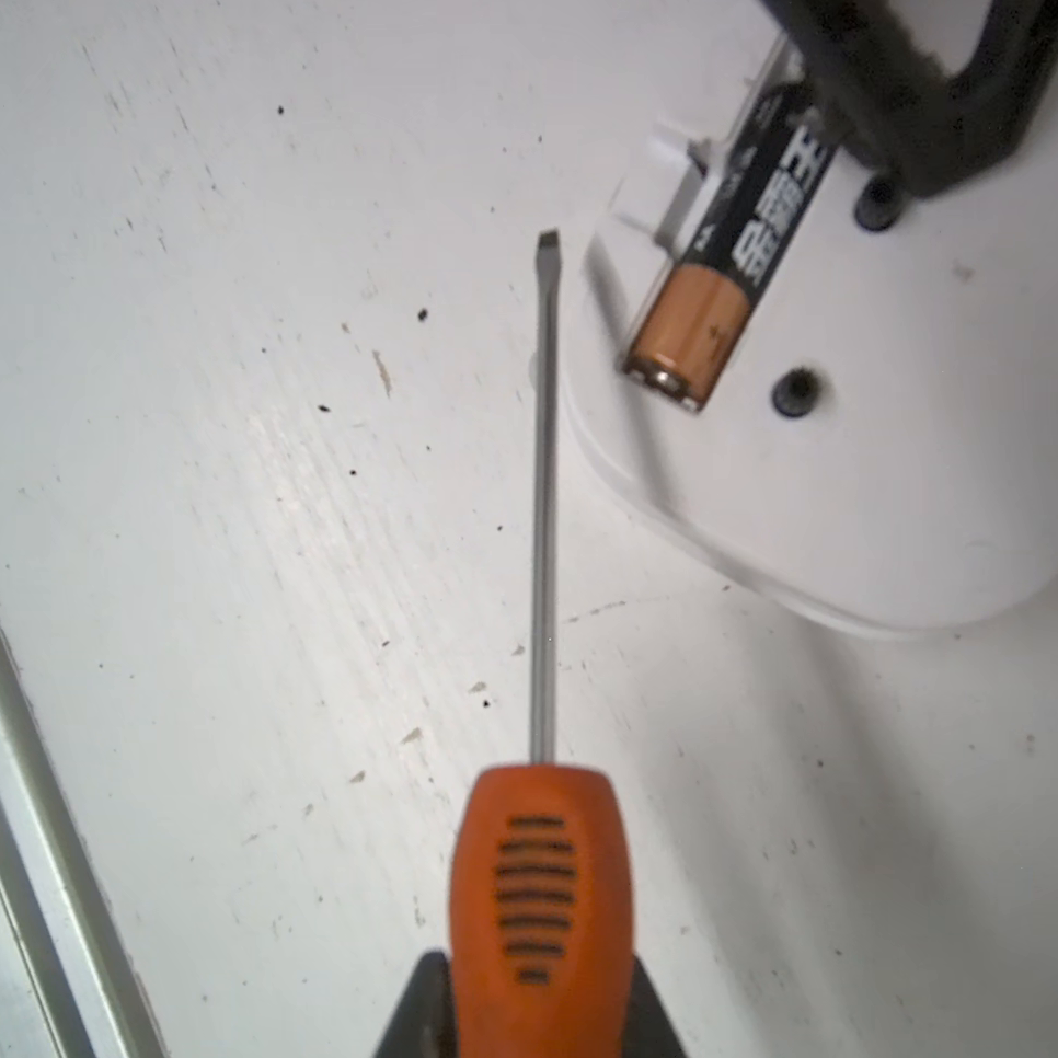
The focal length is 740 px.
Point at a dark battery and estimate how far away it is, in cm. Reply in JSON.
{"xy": [715, 286], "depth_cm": 11.9}
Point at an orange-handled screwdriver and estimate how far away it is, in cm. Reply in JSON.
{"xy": [540, 874], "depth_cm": 7.5}
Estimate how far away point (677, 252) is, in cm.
12.3
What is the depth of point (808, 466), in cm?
11.7
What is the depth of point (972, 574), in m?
0.110
